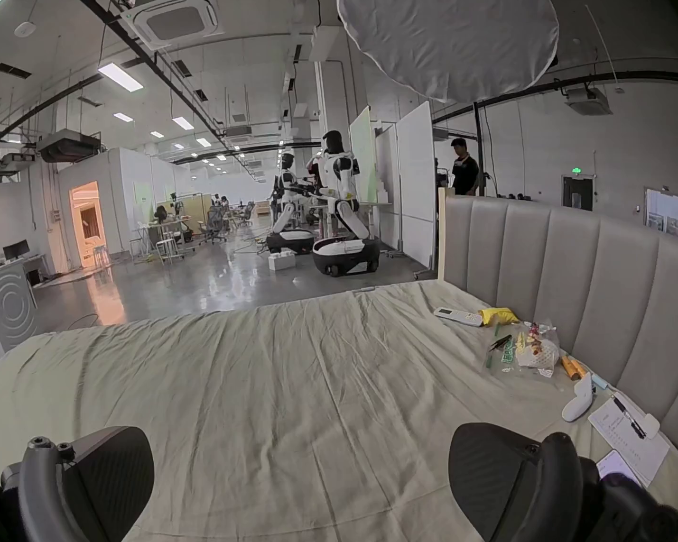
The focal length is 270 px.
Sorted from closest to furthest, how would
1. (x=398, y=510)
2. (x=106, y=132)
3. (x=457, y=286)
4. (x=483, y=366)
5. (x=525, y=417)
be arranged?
(x=398, y=510) < (x=525, y=417) < (x=483, y=366) < (x=457, y=286) < (x=106, y=132)

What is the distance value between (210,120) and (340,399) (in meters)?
8.214

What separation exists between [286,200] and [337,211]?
1.259 meters

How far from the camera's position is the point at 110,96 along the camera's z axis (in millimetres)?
4031

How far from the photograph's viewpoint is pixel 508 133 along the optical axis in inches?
229.53

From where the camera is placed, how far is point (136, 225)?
210.68 inches

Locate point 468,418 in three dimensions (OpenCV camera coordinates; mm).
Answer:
(236, 248, 392)

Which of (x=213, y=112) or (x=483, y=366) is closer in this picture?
(x=483, y=366)

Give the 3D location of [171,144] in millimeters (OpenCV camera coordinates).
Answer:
(-4511, -3728, 6087)

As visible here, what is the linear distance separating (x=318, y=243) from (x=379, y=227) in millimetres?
1593

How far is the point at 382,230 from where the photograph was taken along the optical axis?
4251 millimetres

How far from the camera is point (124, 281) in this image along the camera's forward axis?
11.406 feet

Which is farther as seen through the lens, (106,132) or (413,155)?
(106,132)

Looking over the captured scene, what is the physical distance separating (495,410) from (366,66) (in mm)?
7525

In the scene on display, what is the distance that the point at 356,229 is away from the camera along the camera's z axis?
2.938 meters

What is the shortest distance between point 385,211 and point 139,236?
18.485 feet

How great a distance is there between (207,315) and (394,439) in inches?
29.27

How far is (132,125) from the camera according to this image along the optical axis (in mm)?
5217

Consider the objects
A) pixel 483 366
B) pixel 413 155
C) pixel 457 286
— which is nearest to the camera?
pixel 483 366

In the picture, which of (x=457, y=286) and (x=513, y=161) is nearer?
(x=457, y=286)

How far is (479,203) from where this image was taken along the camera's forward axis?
0.827 meters

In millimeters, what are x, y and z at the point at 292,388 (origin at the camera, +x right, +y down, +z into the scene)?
(-88, 234, 496)

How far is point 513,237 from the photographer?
69.3 cm
